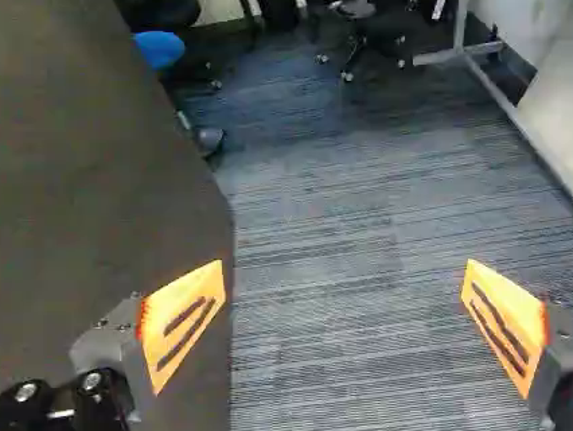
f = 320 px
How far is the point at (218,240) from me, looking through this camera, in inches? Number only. 46.6
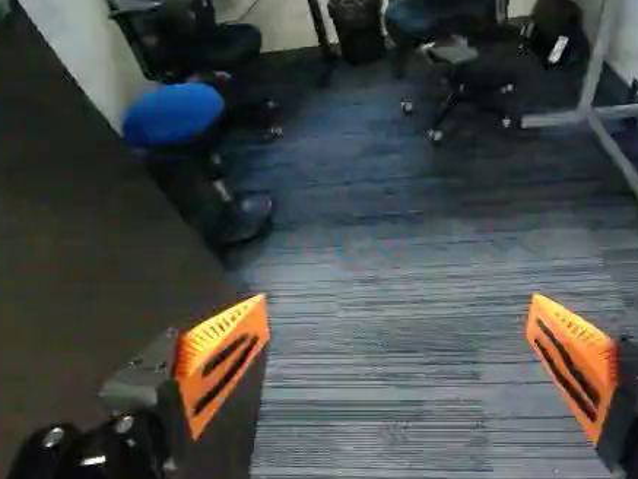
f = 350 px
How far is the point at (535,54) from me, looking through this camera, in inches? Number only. 79.2
